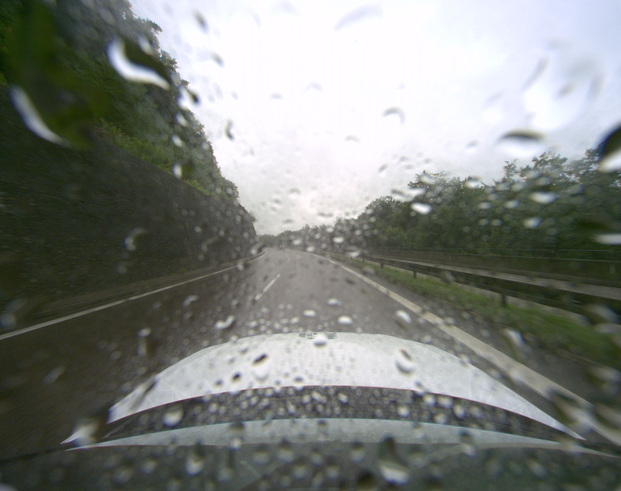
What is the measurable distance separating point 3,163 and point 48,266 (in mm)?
2864

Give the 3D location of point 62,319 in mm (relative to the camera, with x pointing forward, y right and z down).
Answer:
(5208, -5650, 1674)

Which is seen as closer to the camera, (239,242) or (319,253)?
(239,242)

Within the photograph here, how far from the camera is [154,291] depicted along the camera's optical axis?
8.43 meters

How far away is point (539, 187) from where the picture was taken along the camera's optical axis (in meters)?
23.7

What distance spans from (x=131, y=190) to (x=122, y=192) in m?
0.59

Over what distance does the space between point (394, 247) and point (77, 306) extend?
33.5 metres

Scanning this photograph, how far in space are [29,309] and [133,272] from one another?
385 cm

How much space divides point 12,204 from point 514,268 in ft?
67.2

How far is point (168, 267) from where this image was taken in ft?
38.9

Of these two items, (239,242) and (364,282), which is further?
(239,242)

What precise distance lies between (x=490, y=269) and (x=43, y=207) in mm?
19763

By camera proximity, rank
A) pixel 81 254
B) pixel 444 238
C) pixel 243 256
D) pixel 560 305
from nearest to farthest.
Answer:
pixel 560 305 → pixel 81 254 → pixel 243 256 → pixel 444 238

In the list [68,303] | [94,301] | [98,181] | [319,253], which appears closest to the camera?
[68,303]

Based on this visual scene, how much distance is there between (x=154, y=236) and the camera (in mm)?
11352

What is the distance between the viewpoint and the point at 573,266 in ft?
33.4

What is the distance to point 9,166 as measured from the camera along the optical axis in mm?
6242

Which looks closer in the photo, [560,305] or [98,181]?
[560,305]

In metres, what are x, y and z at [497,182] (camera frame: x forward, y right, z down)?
(32.06, 25.16, -8.33)

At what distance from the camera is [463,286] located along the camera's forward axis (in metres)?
6.56

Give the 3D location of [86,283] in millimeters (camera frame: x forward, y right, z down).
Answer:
(7347, -7229, 1219)

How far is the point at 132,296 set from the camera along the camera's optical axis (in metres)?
7.46

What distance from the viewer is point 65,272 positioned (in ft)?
22.3
